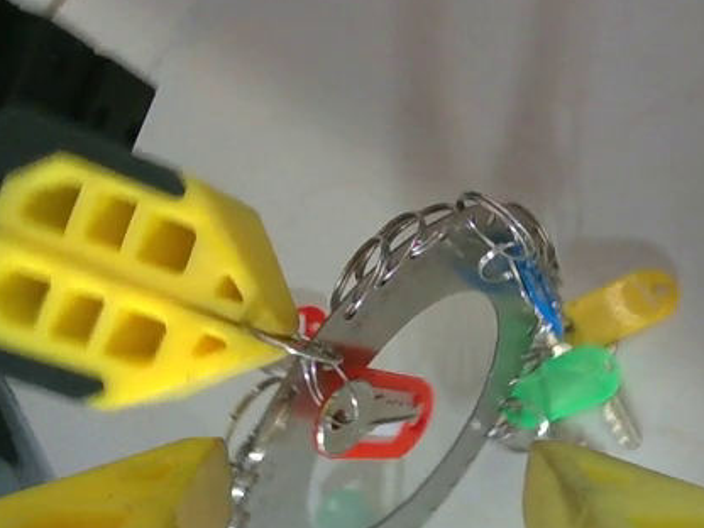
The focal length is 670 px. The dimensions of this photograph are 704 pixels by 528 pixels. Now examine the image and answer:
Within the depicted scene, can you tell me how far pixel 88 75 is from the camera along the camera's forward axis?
6.88 inches

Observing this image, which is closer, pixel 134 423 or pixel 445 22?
pixel 134 423

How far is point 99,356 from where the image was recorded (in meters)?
0.13

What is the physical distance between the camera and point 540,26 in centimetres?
34.8

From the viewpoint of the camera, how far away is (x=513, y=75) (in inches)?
13.50

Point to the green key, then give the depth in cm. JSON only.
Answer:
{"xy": [567, 379], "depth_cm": 24.0}

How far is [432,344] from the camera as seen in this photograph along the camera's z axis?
11.79 inches

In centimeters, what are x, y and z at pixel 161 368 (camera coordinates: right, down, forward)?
(-3.8, 2.1, 13.4)

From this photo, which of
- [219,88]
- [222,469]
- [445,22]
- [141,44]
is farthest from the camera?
[141,44]

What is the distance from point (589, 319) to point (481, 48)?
0.565ft

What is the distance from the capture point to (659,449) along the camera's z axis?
24.0 cm

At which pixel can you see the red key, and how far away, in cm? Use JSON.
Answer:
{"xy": [376, 412], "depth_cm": 16.8}

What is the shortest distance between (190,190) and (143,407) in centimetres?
25.6

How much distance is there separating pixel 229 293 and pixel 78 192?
0.04 meters

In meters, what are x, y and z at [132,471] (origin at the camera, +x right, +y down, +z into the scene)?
(-0.026, 0.025, 0.081)

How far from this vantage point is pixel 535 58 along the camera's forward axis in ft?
1.12

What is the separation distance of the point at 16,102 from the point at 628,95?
0.856 ft

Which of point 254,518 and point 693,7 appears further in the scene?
point 693,7

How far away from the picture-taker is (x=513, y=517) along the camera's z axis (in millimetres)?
254
